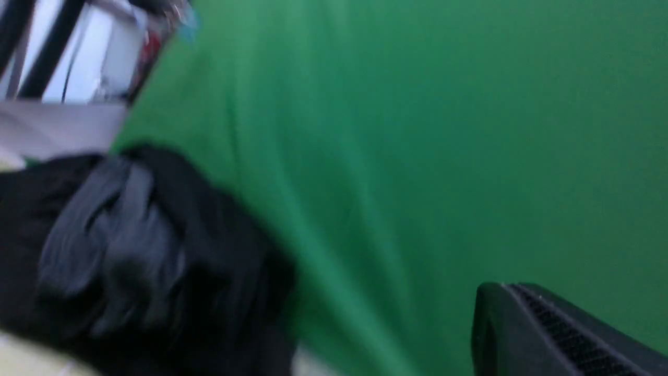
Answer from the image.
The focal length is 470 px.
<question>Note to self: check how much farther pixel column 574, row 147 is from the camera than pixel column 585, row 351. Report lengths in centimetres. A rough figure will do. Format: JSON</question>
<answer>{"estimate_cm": 48}</answer>
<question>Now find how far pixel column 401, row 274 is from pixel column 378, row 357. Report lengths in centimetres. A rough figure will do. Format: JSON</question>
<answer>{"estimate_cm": 13}</answer>
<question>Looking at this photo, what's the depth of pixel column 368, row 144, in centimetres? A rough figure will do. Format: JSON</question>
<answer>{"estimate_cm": 62}</answer>
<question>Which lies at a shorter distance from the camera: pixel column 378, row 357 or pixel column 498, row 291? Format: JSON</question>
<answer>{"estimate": "pixel column 498, row 291"}</answer>
